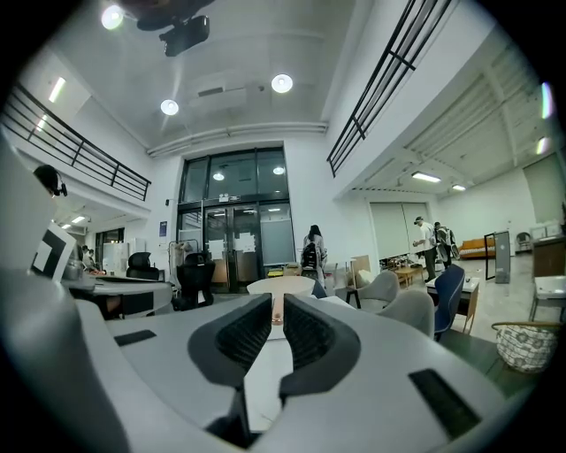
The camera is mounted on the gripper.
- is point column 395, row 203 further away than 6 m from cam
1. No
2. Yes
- 1. No
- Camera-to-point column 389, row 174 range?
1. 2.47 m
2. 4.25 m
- 1. 2.47 m
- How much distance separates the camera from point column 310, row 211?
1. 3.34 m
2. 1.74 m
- 1. 3.34 m
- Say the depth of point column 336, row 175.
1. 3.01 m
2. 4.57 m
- 1. 3.01 m
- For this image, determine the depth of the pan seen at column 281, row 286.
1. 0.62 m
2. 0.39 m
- 1. 0.62 m
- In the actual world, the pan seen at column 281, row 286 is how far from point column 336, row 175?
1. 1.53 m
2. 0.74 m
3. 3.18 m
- 3. 3.18 m
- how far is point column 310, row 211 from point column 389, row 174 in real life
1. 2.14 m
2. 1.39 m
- 1. 2.14 m
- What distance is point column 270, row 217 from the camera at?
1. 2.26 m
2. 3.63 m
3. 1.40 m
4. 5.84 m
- 2. 3.63 m
